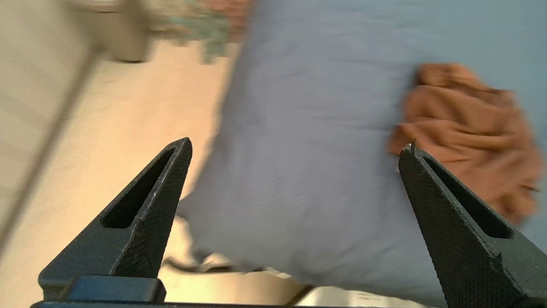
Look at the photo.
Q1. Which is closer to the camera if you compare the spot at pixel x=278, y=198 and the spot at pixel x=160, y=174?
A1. spot at pixel x=160, y=174

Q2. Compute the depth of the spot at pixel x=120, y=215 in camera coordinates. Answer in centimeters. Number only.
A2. 8.4

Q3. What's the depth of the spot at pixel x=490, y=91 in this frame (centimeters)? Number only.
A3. 47.9

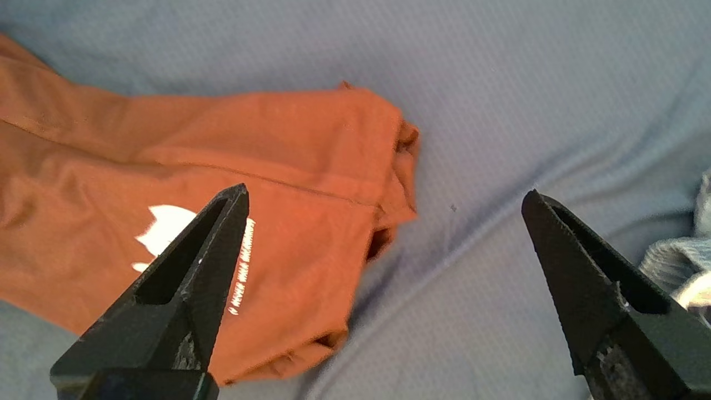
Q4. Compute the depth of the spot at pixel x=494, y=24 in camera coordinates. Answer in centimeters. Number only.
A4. 29.1

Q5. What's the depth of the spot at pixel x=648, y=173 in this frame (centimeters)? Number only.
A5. 29.1

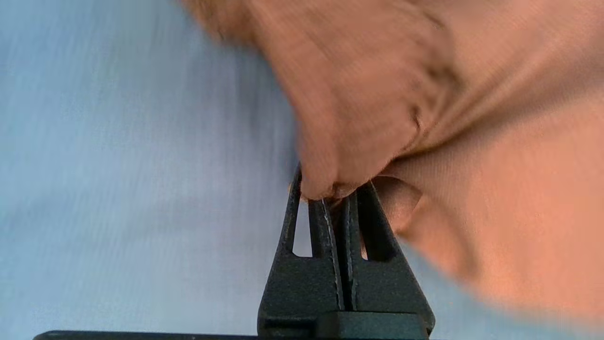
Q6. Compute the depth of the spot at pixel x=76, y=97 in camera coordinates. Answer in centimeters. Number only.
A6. 11.7

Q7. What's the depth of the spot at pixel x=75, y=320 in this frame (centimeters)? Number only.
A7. 13.9

